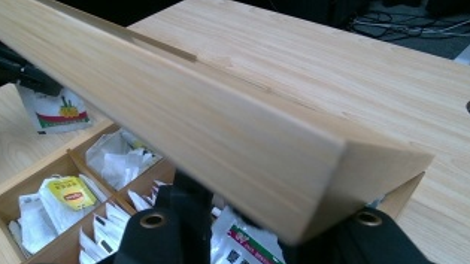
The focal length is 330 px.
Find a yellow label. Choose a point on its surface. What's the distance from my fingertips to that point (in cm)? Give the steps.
Where the fingertips would meet: pixel (238, 161), depth ≈ 11.2 cm
Yellow label: pixel (69, 190), depth ≈ 24.5 cm
Forward = object depth − fingertip depth = 24.5 − 11.2 = 13.3 cm
Right of the fingertips ≈ -11.7 cm
Down from the fingertips ≈ 2.9 cm
Total distance = √(forward² + right² + down²) = √(13.3² + (-11.7)² + 2.9²) = 17.9 cm
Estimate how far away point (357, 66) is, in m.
0.439
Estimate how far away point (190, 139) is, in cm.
6.2
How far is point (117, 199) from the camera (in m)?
0.221
